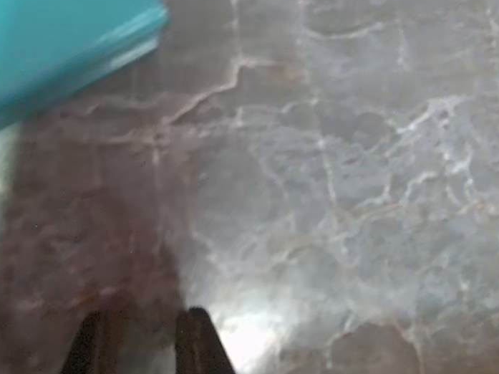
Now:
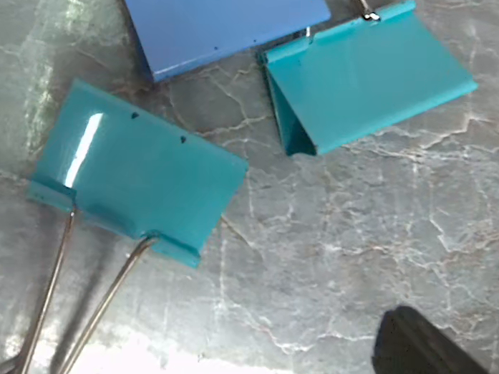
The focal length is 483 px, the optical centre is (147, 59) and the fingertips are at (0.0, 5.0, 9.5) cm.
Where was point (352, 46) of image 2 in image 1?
out of view
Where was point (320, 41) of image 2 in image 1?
out of view
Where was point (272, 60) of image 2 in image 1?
out of view
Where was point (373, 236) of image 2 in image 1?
[97, 275]
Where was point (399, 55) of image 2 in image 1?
out of view
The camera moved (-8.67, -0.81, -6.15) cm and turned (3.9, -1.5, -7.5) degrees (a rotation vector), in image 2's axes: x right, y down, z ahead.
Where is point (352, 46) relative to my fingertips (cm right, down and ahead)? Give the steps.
Same point in image 1: out of view, so can't triangulate
Estimated depth ≈ 14.5 cm
Right of the camera = (x - centre x) × depth / focal length = (352 - 147) × 14.5 / 483 = 6.2 cm
Down from the camera = (y - centre y) × depth / focal length = (46 - 59) × 14.5 / 483 = -0.4 cm
Offset = (right, down, depth) - fingertips = (6.2, -0.4, 14.5) - (0.0, 5.0, 9.5) = (6.2, -5.4, 5.0) cm
Between the fingers? no
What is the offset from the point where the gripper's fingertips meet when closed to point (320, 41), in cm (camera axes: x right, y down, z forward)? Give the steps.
Same point in image 1: out of view, so can't triangulate
Estimated depth ≈ 14.6 cm
Right of the camera = (x - centre x) × depth / focal length = (320 - 147) × 14.6 / 483 = 5.2 cm
Down from the camera = (y - centre y) × depth / focal length = (41 - 59) × 14.6 / 483 = -0.5 cm
Offset = (right, down, depth) - fingertips = (5.2, -0.5, 14.6) - (0.0, 5.0, 9.5) = (5.2, -5.5, 5.1) cm
Between the fingers? no
